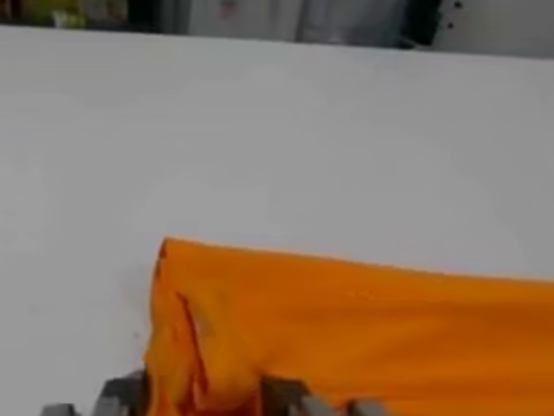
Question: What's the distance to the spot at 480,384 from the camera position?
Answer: Approx. 261 millimeters

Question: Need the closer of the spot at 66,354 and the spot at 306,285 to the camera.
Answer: The spot at 66,354

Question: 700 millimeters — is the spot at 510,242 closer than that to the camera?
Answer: Yes

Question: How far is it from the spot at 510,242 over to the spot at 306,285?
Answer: Approx. 152 millimeters

